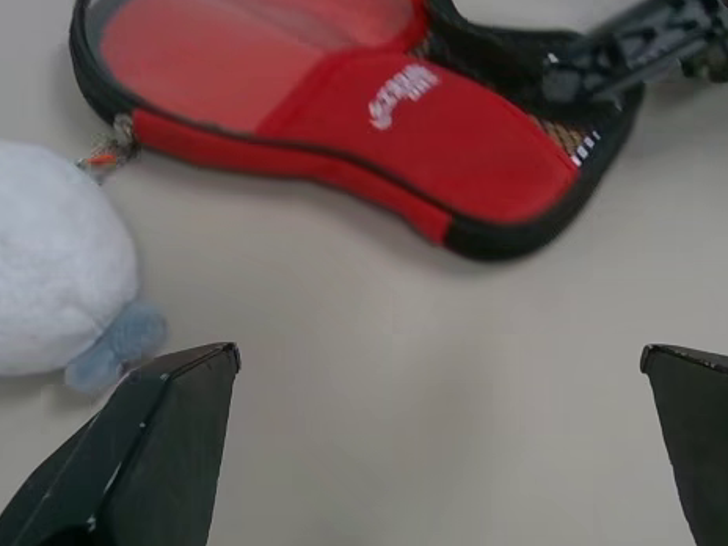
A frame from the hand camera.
Q: In this picture, how far from the camera is the surface at (x=190, y=509) (m)?
A: 0.076
Q: Tell me the depth offset from the surface at (x=132, y=424) to the surface at (x=88, y=54). Give it in m.
A: 0.226
Q: Work out how far the surface at (x=149, y=137) is from the camera's viewpoint. Give it in m.
A: 0.269
